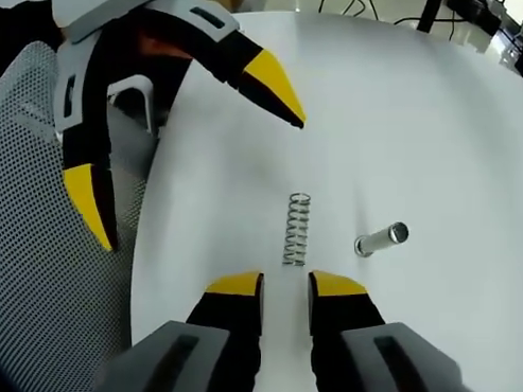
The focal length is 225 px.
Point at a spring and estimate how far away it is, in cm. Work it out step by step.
Location: (296, 228)
Endpoints: (293, 265), (300, 193)
Size in pixels = sqrt((300 - 293)^2 + (265 - 193)^2) = 72 px
Real size ≈ 5.4 cm
Depth = focal length * real size / size in pixels = 225 * 5.4 / 72 = 16.9 cm
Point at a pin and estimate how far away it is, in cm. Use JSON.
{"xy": [385, 239], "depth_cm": 10.5}
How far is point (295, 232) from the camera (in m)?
0.158
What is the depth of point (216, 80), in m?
0.233
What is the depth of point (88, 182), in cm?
8.0
